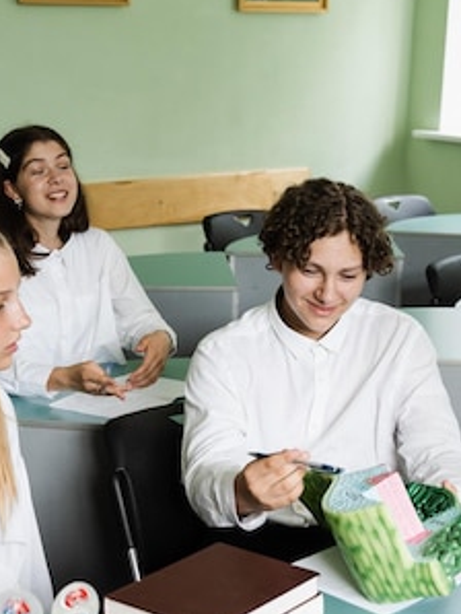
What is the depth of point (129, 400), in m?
2.691
